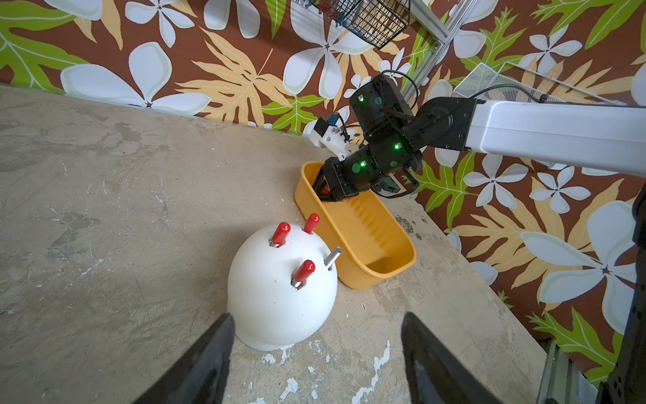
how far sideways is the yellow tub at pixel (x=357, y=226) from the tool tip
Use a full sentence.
The lateral move that lines the hand up with the yellow tub is 8 centimeters right.

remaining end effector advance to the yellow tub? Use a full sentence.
The forward offset of the yellow tub from the gripper's fingertips along the tool axis is 35 centimeters.

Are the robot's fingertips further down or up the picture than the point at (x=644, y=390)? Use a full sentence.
The robot's fingertips are further up in the picture.

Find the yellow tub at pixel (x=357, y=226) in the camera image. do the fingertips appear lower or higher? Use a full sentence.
In the camera image, the fingertips appear lower than the yellow tub at pixel (x=357, y=226).

